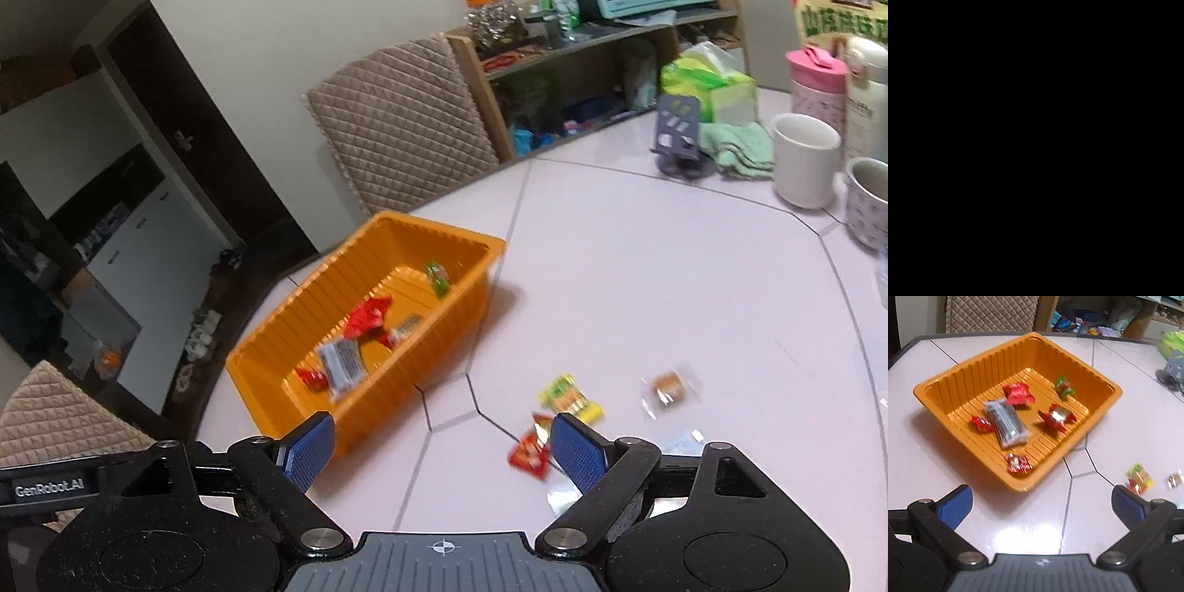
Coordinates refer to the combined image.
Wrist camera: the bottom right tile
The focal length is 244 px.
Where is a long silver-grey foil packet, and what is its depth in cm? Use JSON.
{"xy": [1006, 424], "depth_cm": 35.9}
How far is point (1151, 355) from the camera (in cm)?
69.7
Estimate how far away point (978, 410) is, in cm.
39.5
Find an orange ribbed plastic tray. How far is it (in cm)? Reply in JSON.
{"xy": [944, 378], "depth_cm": 33.7}
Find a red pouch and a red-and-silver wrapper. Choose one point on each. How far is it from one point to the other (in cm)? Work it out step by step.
Red pouch: at (1018, 394), depth: about 39.9 cm
Red-and-silver wrapper: at (1060, 415), depth: about 38.1 cm
Difference in the image plane: about 7.6 cm
Depth difference = 39.9 - 38.1 = 1.8 cm
Total distance = sqrt(difference in the image plane^2 + depth difference^2) = sqrt(7.6^2 + 1.8^2) = 7.8 cm
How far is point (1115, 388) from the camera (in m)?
0.412
